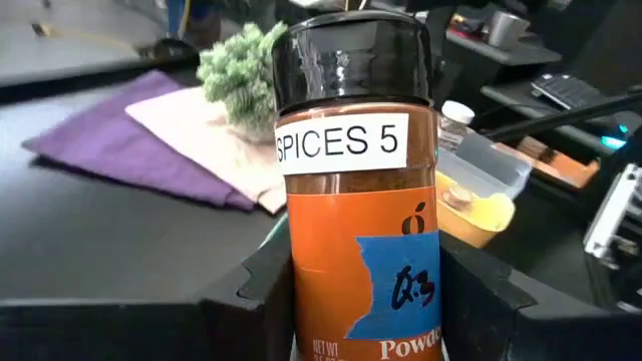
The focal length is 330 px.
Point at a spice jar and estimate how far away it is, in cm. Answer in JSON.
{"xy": [356, 191], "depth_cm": 7.1}
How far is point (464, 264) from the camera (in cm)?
7.3
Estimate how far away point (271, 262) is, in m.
0.076
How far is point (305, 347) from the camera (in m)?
0.081
